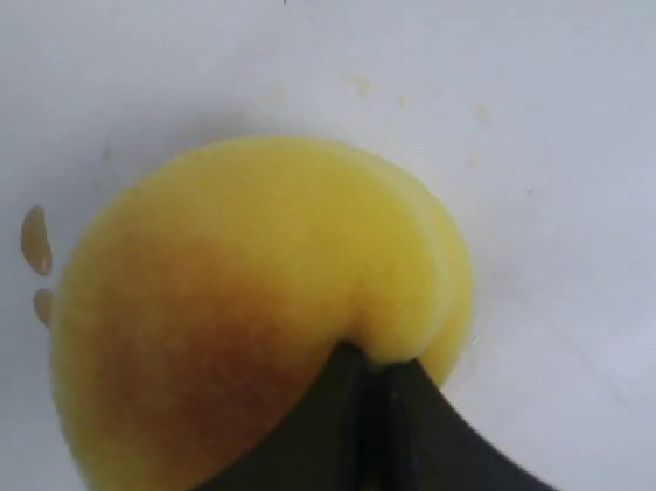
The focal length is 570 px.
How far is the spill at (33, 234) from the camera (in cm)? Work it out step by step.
Actual size: about 2.0 cm
Edge pixels: (29, 210), (40, 274)
Apparent size = sqrt((40 - 29)^2 + (274 - 210)^2) = 65 px
Distance from the camera = focal length * actual size / apparent size = 570 * 2.0 / 65 = 17.5 cm
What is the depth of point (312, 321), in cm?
11.8
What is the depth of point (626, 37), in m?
0.140
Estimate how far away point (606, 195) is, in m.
0.147
